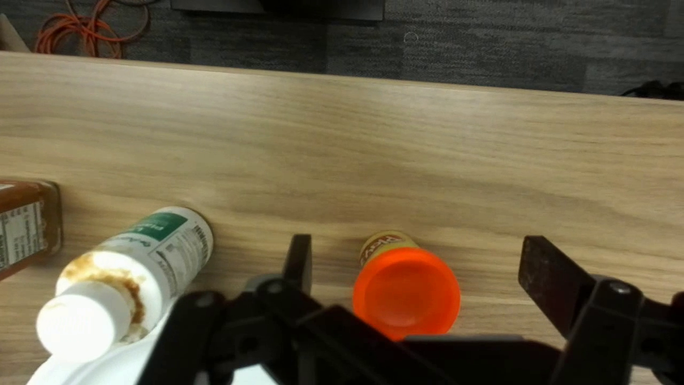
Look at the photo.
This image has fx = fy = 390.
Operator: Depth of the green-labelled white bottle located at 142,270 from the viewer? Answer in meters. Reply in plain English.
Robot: The camera sees the green-labelled white bottle located at 142,270 at a depth of 0.155 m.
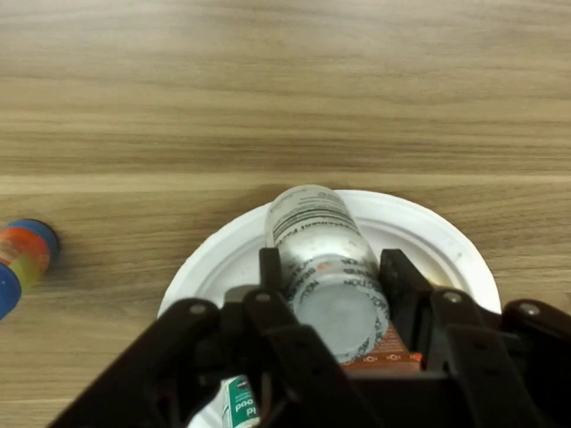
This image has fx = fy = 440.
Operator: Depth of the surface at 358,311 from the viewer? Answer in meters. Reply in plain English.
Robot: The camera sees the surface at 358,311 at a depth of 0.155 m.
